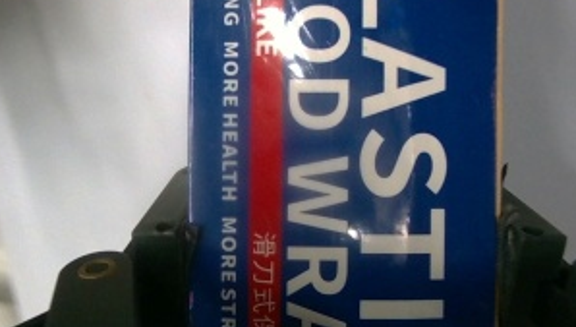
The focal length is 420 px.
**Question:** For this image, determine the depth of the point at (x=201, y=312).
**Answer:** 7.4 cm.

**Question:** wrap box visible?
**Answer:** Yes.

